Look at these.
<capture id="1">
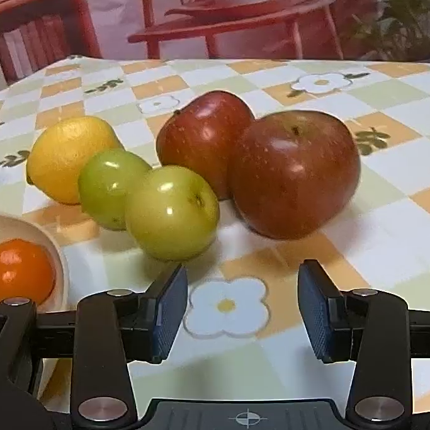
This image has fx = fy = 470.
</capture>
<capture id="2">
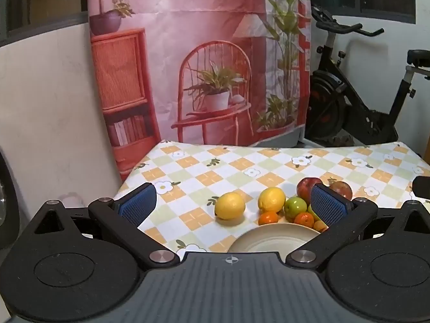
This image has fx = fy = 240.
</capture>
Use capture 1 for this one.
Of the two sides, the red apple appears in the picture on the right.
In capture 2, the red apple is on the right.
